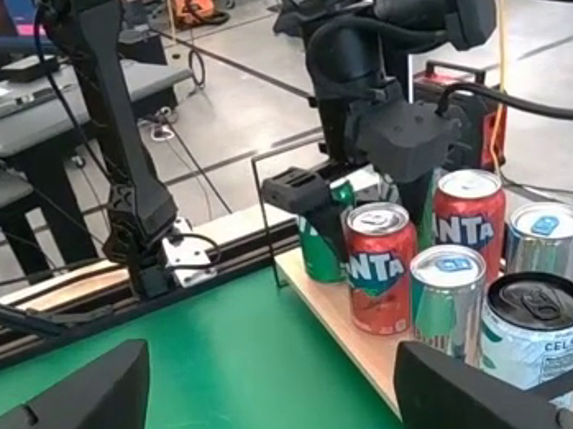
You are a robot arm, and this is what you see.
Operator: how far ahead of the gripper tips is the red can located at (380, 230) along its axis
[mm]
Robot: 379
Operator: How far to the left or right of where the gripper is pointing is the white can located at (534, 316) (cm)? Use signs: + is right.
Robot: 17.6
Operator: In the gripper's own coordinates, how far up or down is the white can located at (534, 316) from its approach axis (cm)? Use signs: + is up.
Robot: -8.2
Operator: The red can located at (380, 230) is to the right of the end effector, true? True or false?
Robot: True
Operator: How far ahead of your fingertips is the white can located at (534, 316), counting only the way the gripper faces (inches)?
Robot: 7.6
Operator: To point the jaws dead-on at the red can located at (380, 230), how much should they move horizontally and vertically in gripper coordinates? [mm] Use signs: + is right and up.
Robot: 133, -84
